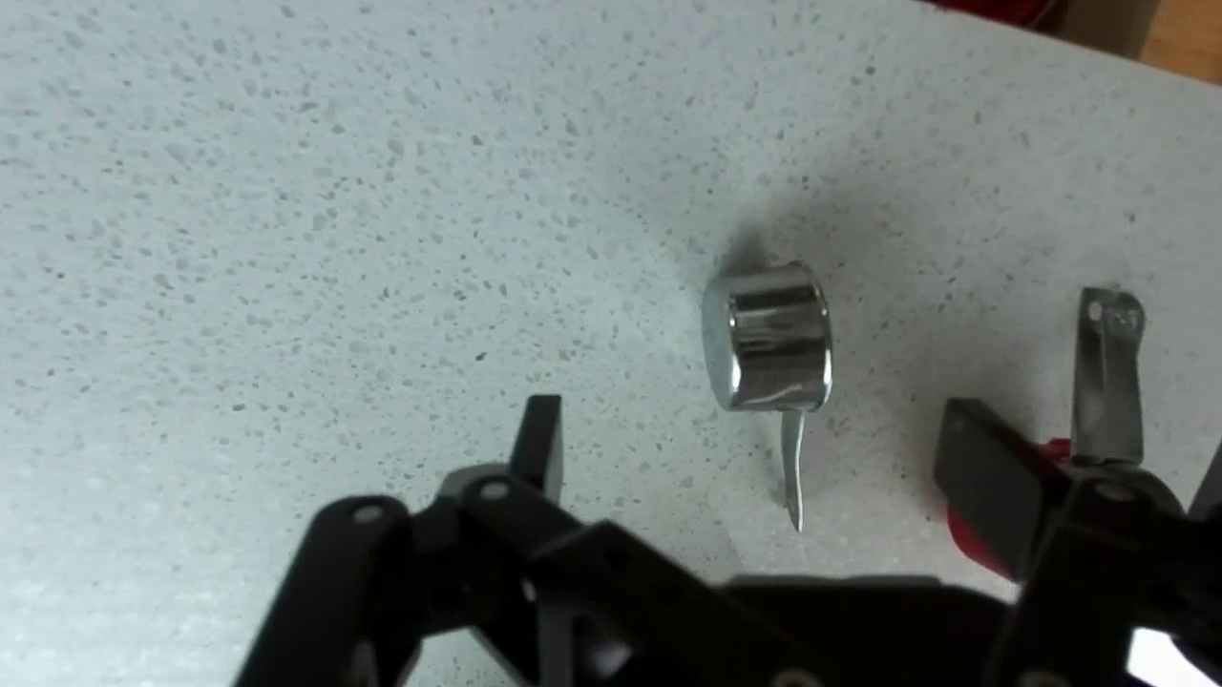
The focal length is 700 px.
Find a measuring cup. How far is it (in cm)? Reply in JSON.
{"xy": [770, 340], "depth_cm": 22.3}
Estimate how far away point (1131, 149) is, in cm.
28.7
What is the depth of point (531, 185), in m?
0.24
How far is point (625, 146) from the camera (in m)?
0.24
